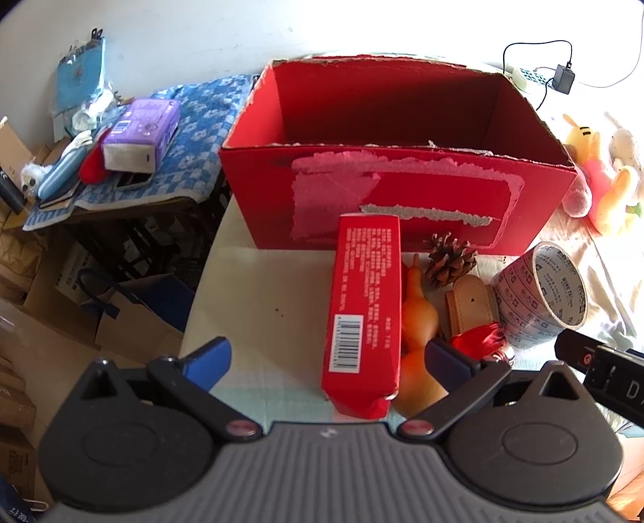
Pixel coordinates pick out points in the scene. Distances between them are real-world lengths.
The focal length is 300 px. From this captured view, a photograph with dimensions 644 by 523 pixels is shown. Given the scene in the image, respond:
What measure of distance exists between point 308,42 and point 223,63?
0.222 m

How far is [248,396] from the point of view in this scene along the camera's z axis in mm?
223

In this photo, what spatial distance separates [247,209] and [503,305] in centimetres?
22.6

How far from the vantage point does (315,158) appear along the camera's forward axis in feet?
0.613

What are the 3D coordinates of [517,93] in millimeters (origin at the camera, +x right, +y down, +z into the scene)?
(200, -189, 238)

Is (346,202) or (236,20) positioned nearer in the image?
(346,202)

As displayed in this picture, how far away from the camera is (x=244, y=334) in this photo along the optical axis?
0.824 feet

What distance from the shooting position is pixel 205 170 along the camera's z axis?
395 mm

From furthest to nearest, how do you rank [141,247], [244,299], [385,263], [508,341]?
[141,247], [244,299], [508,341], [385,263]

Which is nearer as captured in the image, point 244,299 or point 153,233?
point 244,299

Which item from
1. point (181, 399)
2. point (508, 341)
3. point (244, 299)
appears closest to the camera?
point (181, 399)

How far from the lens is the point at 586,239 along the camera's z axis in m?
0.282

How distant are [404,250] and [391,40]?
0.565 meters

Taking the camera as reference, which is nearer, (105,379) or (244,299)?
(105,379)

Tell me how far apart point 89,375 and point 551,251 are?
1.005 ft

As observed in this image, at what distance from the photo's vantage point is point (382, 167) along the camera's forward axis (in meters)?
0.194

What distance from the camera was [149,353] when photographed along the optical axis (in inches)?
31.07

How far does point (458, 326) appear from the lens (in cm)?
21.4

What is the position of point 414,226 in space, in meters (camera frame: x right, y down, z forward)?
(0.070, -0.035, 0.249)

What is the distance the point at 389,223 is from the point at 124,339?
90.0cm

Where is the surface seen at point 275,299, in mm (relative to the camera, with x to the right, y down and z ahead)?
(-52, 28, 267)

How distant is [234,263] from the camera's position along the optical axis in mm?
289

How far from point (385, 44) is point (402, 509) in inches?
29.75
